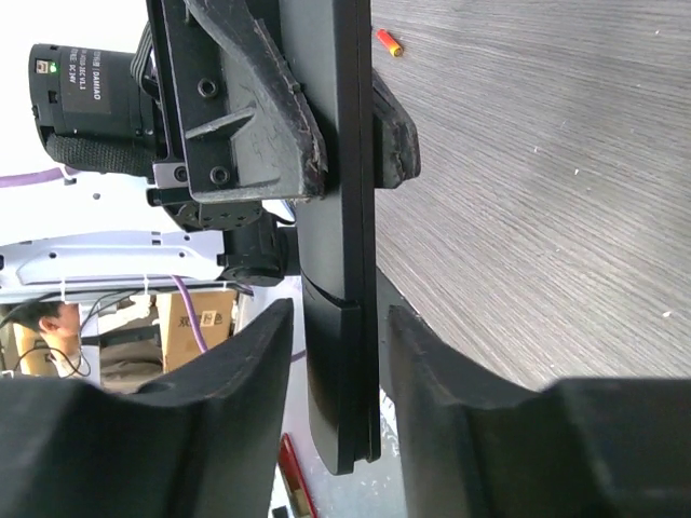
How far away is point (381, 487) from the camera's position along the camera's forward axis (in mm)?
451

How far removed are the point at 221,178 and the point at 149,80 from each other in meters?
0.093

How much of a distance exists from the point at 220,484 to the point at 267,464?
3.4 cm

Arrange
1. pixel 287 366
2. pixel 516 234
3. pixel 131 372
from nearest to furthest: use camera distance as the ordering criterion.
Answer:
pixel 287 366, pixel 516 234, pixel 131 372

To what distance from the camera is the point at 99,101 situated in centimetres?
20.2

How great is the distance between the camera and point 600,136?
242 millimetres

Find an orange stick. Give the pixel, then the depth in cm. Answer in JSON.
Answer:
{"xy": [387, 41], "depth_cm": 41.1}

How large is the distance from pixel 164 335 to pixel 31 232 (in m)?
0.757

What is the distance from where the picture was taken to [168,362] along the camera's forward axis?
0.985 meters

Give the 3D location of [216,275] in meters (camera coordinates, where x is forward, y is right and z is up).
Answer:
(0.453, -0.140, -0.018)

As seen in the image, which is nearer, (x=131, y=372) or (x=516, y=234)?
(x=516, y=234)

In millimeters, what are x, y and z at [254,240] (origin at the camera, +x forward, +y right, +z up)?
(459, -101, 20)

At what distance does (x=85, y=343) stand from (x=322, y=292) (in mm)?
828

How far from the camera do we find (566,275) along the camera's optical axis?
0.263m

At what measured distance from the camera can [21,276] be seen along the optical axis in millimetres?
376

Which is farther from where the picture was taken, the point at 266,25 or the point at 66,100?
the point at 66,100

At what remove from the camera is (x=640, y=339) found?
8.90 inches

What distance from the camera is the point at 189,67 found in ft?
0.468
